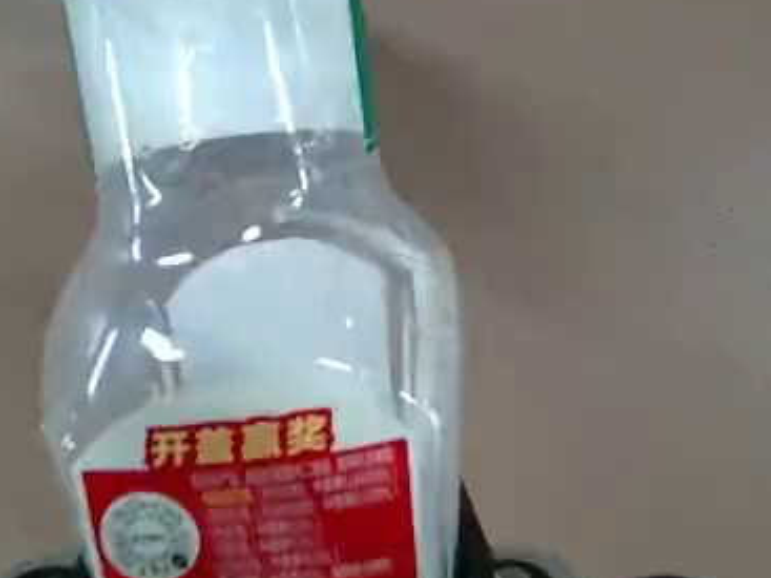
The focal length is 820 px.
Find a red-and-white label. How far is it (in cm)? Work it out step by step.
Location: (255, 541)
Edge pixels: (96, 549), (412, 523)
Span in pixels = √((412 - 96)² + (549 - 523)²) = 317 px
Physical span ≈ 4.0 cm
Distance = focal length × physical span / span in pixels = 820 × 4.0 / 317 = 10.3 cm
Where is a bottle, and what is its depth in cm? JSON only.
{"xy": [251, 379], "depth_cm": 9.9}
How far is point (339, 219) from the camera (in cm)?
10.7
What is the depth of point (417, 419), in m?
0.104
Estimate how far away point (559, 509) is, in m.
0.584
